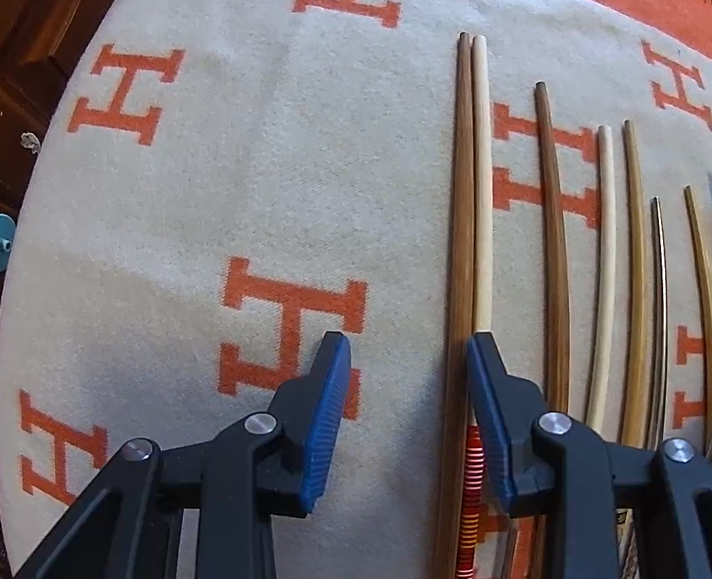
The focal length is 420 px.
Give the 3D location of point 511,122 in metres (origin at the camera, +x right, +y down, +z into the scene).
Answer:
(0.058, -0.062, 0.144)

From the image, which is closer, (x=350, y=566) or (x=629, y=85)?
(x=350, y=566)

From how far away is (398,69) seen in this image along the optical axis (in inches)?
5.69

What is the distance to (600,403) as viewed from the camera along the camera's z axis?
12.9cm

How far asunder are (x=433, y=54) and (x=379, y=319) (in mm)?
104

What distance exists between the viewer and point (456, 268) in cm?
13.3

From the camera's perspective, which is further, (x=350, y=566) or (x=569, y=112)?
(x=569, y=112)

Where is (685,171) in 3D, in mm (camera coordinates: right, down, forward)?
(150, -49, 146)

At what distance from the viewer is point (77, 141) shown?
13.6 cm

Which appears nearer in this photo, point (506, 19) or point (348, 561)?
point (348, 561)

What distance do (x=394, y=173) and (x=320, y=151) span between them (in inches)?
1.04

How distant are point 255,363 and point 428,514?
0.246ft

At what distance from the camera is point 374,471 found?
12.8 centimetres

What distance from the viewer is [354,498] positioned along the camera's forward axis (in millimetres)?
127

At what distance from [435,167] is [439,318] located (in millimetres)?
52

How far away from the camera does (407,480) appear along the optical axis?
12.8 centimetres

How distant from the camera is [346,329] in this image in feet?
0.436

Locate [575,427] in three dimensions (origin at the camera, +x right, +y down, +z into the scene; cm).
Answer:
(4.3, 3.0, 7.6)

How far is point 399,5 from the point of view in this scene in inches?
5.85

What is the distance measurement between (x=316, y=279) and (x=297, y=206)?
2.5 centimetres

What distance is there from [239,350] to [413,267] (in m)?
0.062
